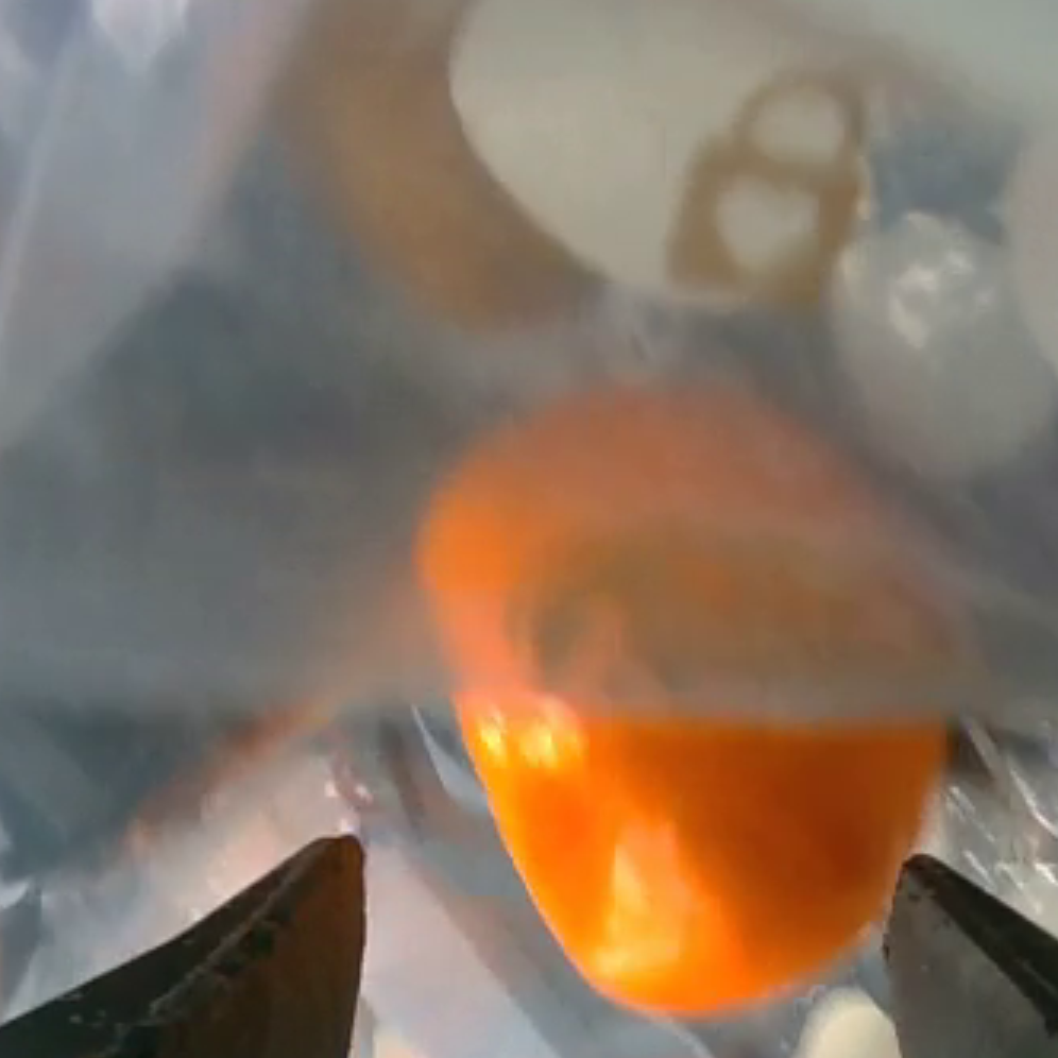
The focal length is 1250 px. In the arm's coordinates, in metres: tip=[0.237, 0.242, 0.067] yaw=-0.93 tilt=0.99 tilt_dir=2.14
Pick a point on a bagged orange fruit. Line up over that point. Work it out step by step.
Bagged orange fruit: at (696, 756)
Where the gripper would land: (613, 867)
Error right in the picture ≈ -0.001 m
Error up in the picture ≈ 0.010 m
Picture right, in the arm's axes = (cos(yaw), sin(yaw)) = (cos(-0.93), sin(-0.93)) = (0.598, -0.802)
Picture up, in the arm's axes = (-sin(yaw), cos(yaw)) = (0.802, 0.598)
Move = error right × picture right + error up × picture up = -0.001 × (0.598, -0.802) + 0.010 × (0.802, 0.598) = (0.007, 0.007) m
Target = tip + move = (0.237, 0.242) + (0.007, 0.007) = (0.244, 0.249) m
Length of the move = √(0.007² + 0.007²) = 0.010 m
Lined up before moving (within 0.02 m)? 0.010 < 0.02, so yes
